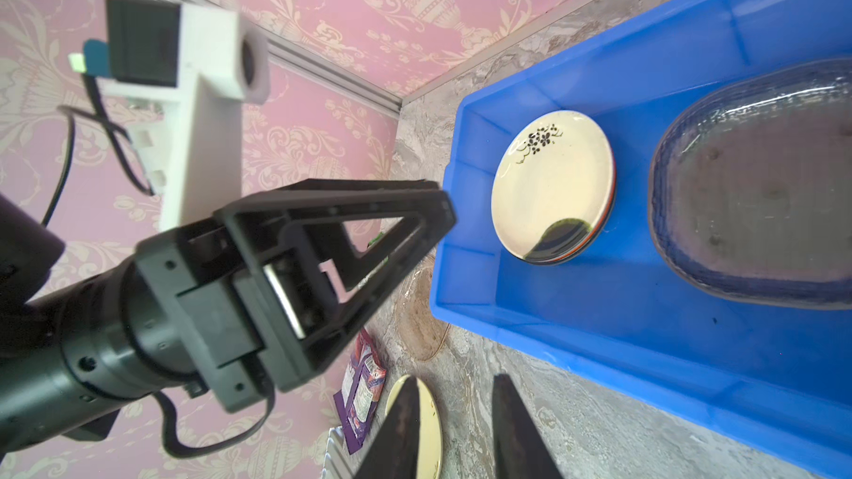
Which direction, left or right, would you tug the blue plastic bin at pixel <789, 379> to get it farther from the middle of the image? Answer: Right.
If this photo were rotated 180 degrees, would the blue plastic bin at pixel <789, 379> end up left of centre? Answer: Yes.
